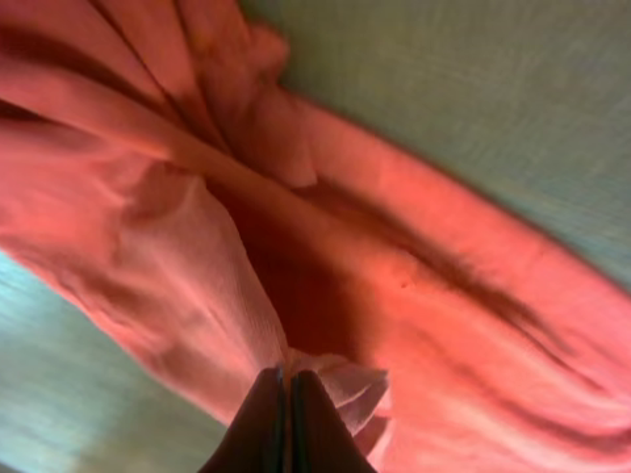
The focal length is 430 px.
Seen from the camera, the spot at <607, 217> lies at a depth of 210 mm.
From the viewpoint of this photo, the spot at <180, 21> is 208 mm away.
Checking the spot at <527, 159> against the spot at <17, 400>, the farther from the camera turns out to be the spot at <17, 400>.
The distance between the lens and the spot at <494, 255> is 222 mm.
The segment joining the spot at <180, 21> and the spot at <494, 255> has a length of 197 mm.
